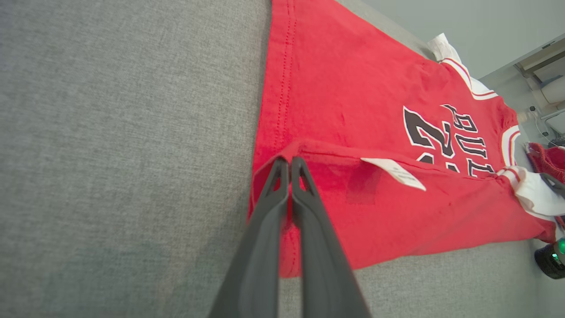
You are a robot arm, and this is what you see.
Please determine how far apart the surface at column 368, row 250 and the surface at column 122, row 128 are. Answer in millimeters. approximately 157 millimeters
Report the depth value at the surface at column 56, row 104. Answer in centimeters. approximately 9.2 centimeters
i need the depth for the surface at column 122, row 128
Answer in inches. approximately 4.0 inches
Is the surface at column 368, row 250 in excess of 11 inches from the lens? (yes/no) no
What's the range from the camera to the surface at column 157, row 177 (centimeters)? approximately 10.1 centimeters
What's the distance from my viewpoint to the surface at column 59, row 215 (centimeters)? approximately 8.2 centimeters
